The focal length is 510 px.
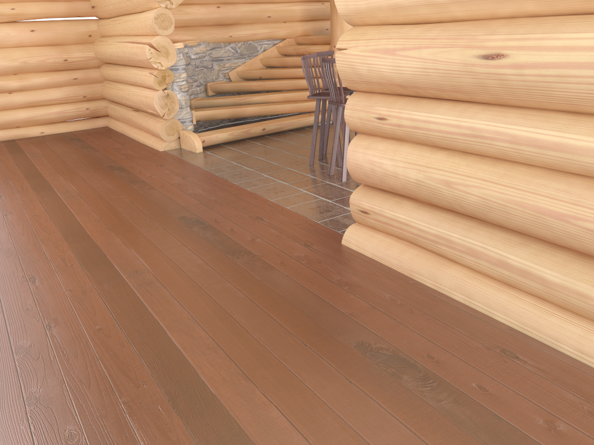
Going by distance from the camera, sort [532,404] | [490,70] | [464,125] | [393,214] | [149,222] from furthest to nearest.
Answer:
[149,222], [393,214], [464,125], [490,70], [532,404]

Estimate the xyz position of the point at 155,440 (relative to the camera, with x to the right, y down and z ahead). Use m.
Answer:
(-0.62, 0.95, 2.24)

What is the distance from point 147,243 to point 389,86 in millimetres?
2366

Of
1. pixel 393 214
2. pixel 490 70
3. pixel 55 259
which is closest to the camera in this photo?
pixel 490 70

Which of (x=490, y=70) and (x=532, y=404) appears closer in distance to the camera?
(x=532, y=404)

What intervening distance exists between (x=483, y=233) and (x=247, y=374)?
5.29 ft

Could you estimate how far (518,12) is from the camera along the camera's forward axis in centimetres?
267

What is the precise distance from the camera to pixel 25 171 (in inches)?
274

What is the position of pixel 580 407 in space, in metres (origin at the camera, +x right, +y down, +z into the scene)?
(1.26, 0.83, 2.29)

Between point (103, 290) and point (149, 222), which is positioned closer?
point (103, 290)

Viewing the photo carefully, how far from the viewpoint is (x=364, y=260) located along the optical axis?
382cm

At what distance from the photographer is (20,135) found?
9327mm

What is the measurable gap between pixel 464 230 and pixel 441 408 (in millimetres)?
1225

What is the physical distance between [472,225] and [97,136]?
771cm

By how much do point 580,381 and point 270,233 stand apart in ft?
8.57

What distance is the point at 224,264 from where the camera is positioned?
389 centimetres

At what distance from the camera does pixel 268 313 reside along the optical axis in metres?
3.18

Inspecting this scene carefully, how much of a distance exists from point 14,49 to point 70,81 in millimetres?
1016

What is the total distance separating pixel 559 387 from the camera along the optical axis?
242cm

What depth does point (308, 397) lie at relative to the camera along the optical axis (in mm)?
2452

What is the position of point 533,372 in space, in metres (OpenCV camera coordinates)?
(1.16, 0.74, 2.53)

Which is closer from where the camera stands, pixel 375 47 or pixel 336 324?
pixel 336 324

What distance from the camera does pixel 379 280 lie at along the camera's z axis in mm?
3509
